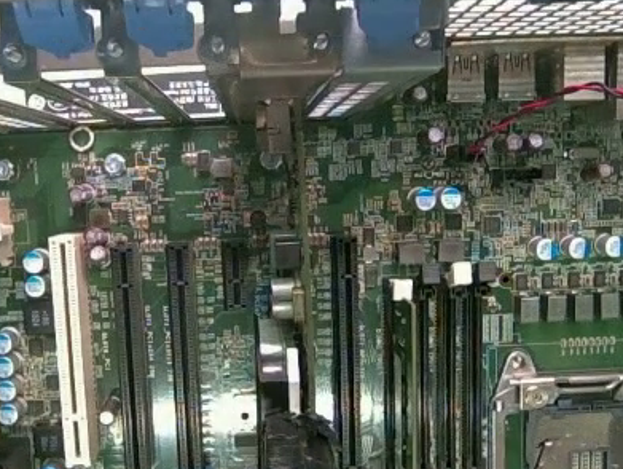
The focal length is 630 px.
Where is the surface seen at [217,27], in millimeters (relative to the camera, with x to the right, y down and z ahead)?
(-19, -41, 123)

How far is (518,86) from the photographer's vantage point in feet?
0.738

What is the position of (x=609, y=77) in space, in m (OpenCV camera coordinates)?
(0.099, -0.053, 0.217)

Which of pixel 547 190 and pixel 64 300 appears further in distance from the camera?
pixel 547 190

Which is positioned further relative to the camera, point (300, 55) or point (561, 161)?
point (561, 161)

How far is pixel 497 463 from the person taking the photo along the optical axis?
0.252 metres

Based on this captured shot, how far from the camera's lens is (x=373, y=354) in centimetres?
24.3

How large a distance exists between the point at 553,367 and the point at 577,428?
26 mm

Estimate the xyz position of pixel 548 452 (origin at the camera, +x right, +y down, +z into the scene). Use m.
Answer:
(0.093, 0.086, 0.252)

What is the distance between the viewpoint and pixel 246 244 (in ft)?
0.765

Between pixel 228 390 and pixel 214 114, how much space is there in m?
0.105

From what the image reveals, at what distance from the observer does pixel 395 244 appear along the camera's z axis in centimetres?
24.0

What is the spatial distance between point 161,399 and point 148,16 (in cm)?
16.5

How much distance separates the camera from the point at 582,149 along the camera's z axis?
0.243 m

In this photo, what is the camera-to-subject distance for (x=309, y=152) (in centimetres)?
23.6

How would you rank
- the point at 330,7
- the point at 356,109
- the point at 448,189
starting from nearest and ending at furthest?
the point at 330,7 < the point at 356,109 < the point at 448,189

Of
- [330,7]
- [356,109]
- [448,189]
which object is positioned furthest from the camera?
[448,189]

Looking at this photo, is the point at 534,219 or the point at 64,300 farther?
the point at 534,219

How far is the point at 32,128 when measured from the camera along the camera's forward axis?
8.45 inches

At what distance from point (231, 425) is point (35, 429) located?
0.075 m

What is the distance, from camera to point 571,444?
253 millimetres

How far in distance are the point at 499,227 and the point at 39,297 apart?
0.176m
